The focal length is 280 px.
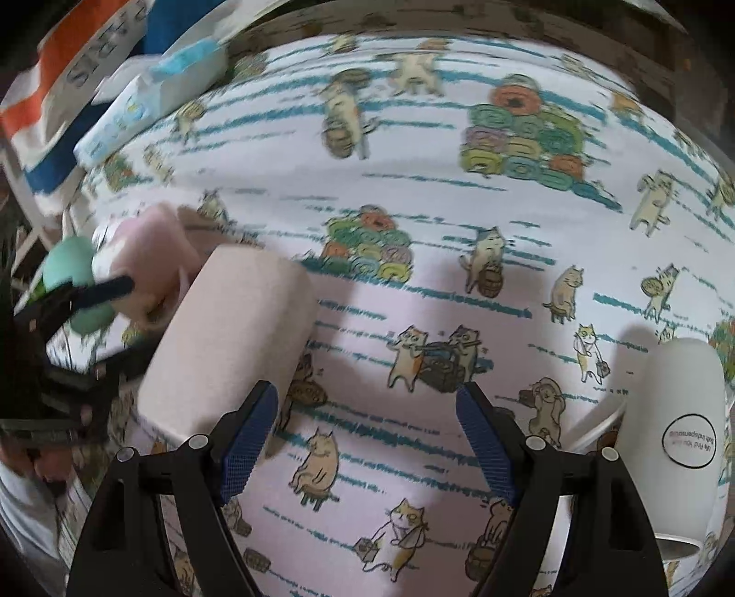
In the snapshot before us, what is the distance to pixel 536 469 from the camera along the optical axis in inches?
2.08

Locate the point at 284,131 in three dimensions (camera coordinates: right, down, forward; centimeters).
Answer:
(-5.2, -11.1, 14.5)

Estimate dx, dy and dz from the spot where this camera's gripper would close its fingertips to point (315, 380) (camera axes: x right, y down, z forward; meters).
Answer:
(-0.033, 0.007, 0.038)

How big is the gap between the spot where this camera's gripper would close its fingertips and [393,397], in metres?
0.032

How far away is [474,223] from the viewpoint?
0.170m

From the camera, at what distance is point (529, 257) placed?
0.169 metres

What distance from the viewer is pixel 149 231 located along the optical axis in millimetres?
175

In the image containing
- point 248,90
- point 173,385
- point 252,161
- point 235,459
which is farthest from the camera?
point 252,161

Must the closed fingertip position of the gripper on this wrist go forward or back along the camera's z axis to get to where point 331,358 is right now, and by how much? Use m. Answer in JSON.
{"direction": "forward", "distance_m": 0.046}

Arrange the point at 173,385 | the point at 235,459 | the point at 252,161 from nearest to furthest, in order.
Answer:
the point at 235,459 → the point at 173,385 → the point at 252,161

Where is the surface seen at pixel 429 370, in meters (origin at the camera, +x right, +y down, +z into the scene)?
(0.037, 0.036, 0.162)

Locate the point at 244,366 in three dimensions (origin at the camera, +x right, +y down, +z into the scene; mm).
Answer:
(-54, 25, 114)

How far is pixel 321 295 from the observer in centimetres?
20.7

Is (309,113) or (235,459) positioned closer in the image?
(235,459)

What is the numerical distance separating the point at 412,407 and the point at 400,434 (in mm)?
17

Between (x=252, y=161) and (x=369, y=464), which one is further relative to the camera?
(x=252, y=161)

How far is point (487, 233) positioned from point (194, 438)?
0.192 meters

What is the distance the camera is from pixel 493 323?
17.5 cm

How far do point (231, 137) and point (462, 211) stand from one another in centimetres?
16.7

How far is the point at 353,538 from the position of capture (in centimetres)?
10.8

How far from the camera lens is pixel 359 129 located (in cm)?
13.5

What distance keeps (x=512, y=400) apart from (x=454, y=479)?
0.185 feet

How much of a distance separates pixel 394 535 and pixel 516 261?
185 mm

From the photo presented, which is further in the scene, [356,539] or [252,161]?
[252,161]

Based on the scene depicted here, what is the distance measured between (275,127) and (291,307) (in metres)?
0.116

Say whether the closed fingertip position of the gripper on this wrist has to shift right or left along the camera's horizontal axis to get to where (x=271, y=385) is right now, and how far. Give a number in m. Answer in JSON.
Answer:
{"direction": "left", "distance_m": 0.041}

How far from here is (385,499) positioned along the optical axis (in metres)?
0.120
